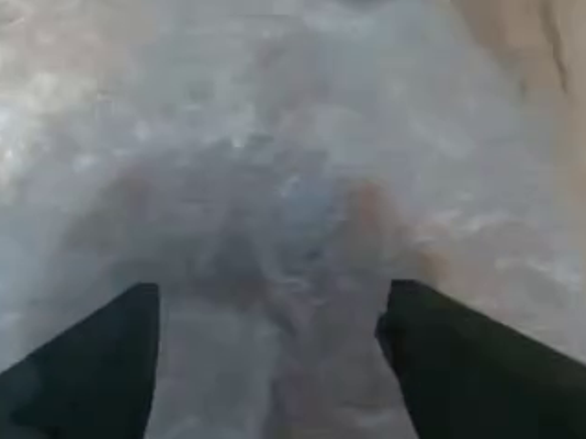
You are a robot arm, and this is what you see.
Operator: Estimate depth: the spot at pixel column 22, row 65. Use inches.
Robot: 8.4 inches.
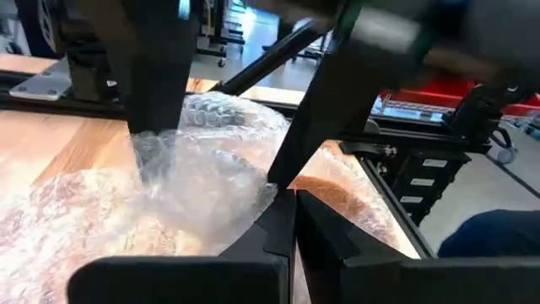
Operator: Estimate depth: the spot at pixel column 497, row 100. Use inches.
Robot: 16.7 inches.
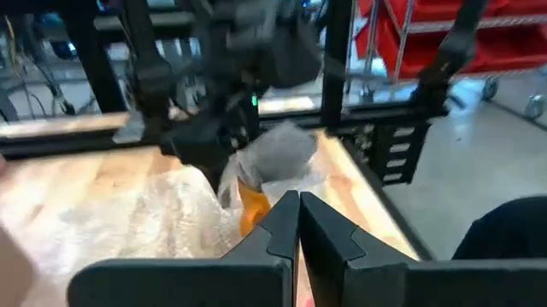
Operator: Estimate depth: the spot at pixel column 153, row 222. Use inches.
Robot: 15.1 inches.
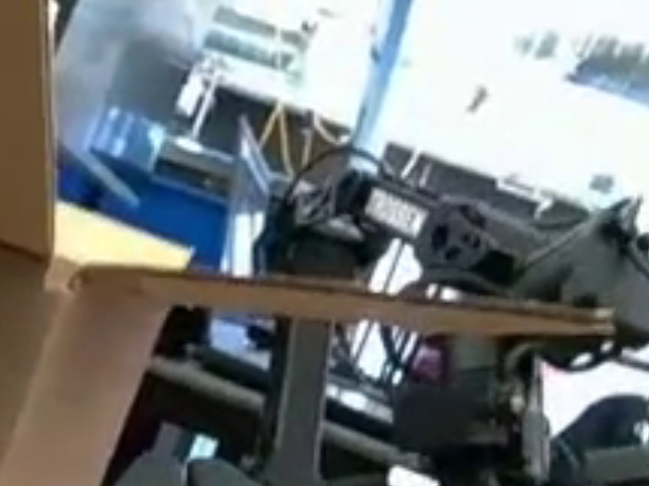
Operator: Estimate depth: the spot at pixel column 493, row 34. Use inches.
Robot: 194.0 inches.
